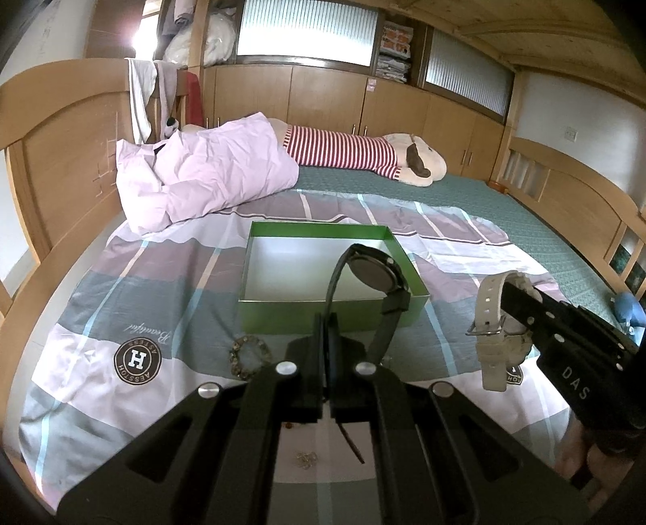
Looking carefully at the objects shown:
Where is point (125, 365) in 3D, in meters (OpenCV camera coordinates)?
(-0.281, 0.156, 0.244)

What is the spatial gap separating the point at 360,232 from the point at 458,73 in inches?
55.77

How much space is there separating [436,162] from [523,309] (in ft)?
3.772

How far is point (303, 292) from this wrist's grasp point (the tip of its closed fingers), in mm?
293

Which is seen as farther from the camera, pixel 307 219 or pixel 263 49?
pixel 263 49

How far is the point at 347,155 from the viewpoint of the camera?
1.027 m

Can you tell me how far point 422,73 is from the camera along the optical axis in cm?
105.1

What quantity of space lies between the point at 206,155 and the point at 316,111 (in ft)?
2.494

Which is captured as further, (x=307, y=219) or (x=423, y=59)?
(x=423, y=59)

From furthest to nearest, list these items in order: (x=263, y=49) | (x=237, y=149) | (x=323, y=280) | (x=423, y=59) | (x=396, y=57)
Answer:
1. (x=396, y=57)
2. (x=423, y=59)
3. (x=263, y=49)
4. (x=237, y=149)
5. (x=323, y=280)

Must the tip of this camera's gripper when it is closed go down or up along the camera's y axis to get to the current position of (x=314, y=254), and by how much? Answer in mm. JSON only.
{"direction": "up", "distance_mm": 39}

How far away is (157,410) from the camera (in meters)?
0.213

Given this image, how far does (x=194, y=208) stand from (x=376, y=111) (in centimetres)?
107.1

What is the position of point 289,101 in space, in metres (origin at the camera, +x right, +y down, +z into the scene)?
(-0.169, -0.774, 1.062)

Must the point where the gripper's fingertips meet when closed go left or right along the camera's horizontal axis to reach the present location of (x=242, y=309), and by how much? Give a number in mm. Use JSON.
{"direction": "left", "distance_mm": 104}

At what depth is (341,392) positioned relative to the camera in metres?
0.070

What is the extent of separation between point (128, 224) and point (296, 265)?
0.469 meters

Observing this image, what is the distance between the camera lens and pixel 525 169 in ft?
3.810

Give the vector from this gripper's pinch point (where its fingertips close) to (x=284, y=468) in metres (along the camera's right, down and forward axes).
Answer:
(-0.042, 0.196, 0.065)

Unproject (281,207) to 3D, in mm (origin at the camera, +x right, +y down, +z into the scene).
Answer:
(-117, -137, 680)

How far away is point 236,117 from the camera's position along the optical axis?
1.065 meters

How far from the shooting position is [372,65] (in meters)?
1.045

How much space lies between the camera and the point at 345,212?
704mm

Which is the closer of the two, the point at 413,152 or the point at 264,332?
the point at 264,332

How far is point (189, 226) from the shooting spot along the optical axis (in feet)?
1.757

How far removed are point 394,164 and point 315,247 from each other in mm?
742

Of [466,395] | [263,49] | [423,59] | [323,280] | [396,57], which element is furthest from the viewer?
[396,57]
